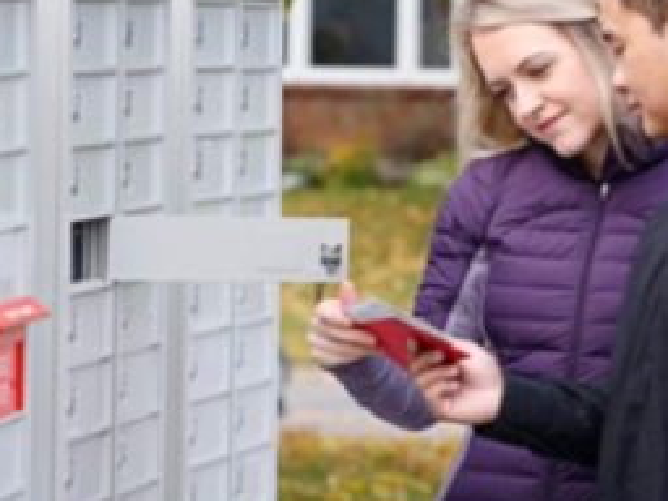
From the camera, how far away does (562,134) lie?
9.14m

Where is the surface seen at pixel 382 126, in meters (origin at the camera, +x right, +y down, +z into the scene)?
(0.44, -1.12, 56.59)

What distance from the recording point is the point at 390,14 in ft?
192

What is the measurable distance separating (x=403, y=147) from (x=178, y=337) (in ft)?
150

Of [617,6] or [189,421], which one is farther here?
[189,421]

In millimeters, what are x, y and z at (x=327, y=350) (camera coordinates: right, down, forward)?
(-9, 142, 8845)

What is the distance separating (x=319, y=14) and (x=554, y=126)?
49.4m

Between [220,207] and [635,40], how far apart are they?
2896mm

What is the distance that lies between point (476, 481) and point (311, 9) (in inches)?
1933

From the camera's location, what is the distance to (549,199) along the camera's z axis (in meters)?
9.29

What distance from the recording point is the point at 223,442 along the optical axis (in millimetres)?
11137

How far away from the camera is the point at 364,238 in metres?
45.1

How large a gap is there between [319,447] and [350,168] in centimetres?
2577

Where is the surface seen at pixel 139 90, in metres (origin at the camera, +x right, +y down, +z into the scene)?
(-0.31, -0.26, 10.08)

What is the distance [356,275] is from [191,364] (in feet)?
94.6

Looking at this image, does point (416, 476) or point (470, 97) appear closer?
point (470, 97)

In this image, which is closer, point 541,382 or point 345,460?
point 541,382

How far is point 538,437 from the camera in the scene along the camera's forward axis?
882 centimetres

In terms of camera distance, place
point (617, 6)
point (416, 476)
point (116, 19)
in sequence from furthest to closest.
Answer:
1. point (416, 476)
2. point (116, 19)
3. point (617, 6)

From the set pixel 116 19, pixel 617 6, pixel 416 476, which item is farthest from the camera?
pixel 416 476

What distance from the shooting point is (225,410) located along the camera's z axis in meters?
11.1

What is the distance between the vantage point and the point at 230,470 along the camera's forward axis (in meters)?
11.2

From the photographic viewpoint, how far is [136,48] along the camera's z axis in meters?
10.0
